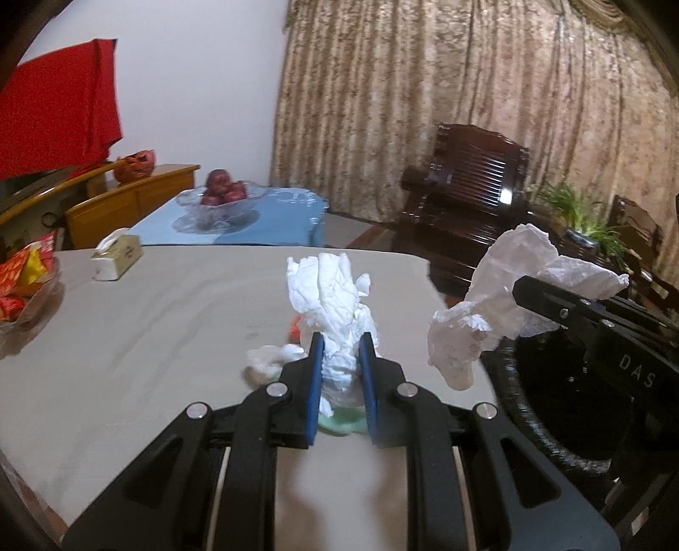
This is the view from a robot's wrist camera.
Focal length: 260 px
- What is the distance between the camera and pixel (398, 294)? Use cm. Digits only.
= 46.5
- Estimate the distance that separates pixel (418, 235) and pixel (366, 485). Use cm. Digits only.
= 129.2
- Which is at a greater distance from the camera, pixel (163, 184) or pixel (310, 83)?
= pixel (310, 83)
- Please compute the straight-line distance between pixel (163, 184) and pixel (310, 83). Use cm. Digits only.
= 168.7
